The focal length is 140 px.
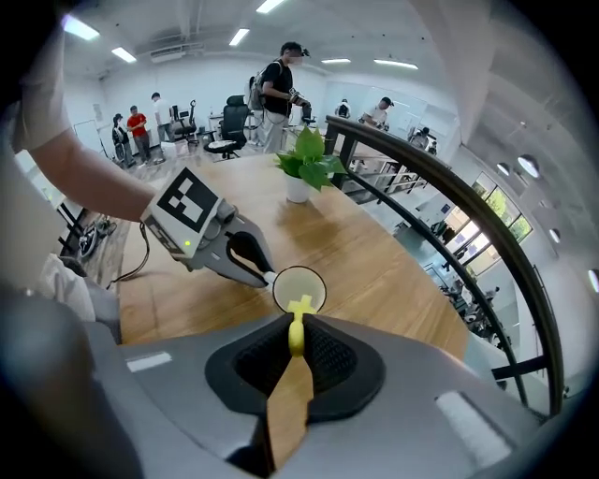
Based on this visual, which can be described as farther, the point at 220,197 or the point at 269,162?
the point at 269,162

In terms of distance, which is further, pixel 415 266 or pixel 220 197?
pixel 415 266

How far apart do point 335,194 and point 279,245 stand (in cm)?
34.0

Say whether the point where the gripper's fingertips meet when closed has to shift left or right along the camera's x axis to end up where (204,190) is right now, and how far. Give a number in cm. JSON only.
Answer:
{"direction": "left", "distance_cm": 9.7}

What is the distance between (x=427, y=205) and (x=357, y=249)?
6991mm

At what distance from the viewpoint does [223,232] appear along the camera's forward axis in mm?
182

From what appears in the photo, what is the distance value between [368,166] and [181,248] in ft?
10.706

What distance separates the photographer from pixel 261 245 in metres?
0.227

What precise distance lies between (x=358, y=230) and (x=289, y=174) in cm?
27.3

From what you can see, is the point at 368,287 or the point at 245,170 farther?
the point at 245,170

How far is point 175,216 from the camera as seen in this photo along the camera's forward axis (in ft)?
0.363

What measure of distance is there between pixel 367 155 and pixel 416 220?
74.2cm

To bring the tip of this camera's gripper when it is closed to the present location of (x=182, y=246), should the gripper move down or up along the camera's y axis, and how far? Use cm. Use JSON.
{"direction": "up", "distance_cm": 5.0}

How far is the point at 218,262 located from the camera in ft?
0.566

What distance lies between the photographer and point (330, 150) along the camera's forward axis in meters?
0.725

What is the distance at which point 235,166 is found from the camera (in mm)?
586

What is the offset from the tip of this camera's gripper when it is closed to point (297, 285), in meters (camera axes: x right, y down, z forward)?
(0.005, 0.012, 0.104)

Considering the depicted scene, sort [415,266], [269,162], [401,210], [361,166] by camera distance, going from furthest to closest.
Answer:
[361,166]
[269,162]
[401,210]
[415,266]

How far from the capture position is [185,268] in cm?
28.1

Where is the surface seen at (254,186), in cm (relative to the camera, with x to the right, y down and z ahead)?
(-16.5, -21.2, 49.9)

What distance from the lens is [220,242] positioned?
17.7 centimetres

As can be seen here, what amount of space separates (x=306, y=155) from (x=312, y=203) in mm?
179

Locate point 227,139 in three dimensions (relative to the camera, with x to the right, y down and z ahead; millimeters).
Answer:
(-1045, -1540, 1712)

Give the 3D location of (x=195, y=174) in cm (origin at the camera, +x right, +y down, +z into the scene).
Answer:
(-11.0, -7.4, 12.4)

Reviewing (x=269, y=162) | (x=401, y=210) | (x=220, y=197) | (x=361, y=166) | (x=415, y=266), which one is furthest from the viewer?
(x=361, y=166)

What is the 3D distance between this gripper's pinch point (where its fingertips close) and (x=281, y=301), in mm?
96

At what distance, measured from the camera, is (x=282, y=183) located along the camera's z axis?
53.4 centimetres
